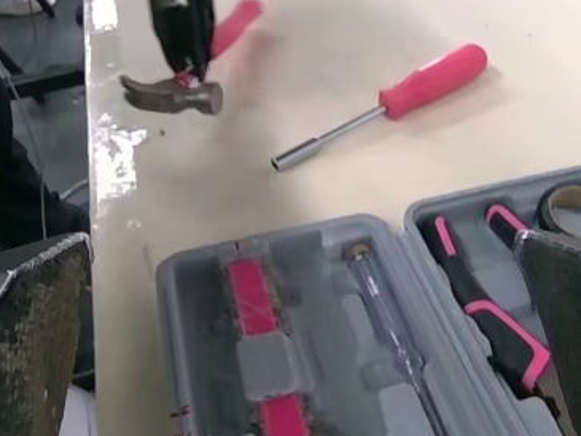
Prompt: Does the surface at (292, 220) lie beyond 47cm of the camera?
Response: No.

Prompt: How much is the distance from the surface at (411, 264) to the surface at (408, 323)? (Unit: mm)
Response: Around 34mm.

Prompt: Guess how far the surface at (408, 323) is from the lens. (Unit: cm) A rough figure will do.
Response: Around 28cm.

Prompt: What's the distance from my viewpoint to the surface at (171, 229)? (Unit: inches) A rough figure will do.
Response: Around 14in.

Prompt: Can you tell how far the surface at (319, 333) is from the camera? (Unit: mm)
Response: Around 280mm.

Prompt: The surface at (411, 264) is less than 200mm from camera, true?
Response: No.

